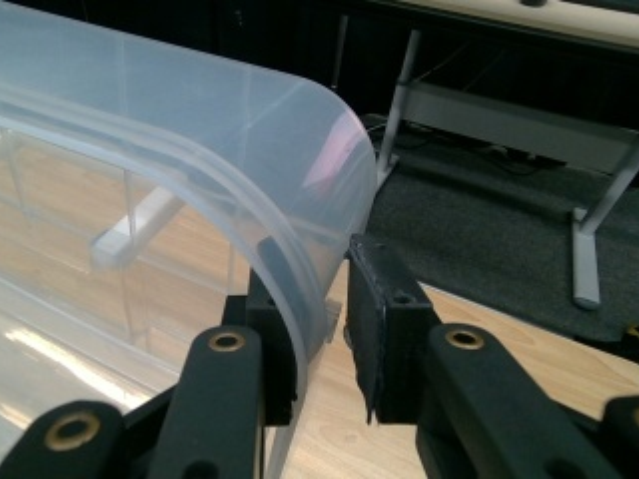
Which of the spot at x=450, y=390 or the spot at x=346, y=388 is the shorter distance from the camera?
The nearer to the camera, of the spot at x=450, y=390 and the spot at x=346, y=388, is the spot at x=450, y=390.

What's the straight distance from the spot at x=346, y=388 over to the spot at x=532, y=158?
A straight line from the spot at x=346, y=388 to the spot at x=532, y=158 would be 183.8 cm long.

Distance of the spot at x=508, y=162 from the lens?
Seen from the camera, the spot at x=508, y=162 lies at a depth of 194.9 cm.

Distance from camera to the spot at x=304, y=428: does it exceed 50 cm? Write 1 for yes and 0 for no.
0

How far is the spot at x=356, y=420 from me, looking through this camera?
From the viewpoint of this photo, the spot at x=356, y=420 is 33.9 cm away.

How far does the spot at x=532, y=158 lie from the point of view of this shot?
Looking through the camera, the spot at x=532, y=158 is about 190.6 cm away.

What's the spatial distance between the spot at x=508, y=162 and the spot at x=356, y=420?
The distance of the spot at x=508, y=162 from the spot at x=356, y=420 is about 185.3 cm.

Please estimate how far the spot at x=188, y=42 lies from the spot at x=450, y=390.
distance from the spot at x=188, y=42 to the spot at x=450, y=390 is roughly 161.2 cm

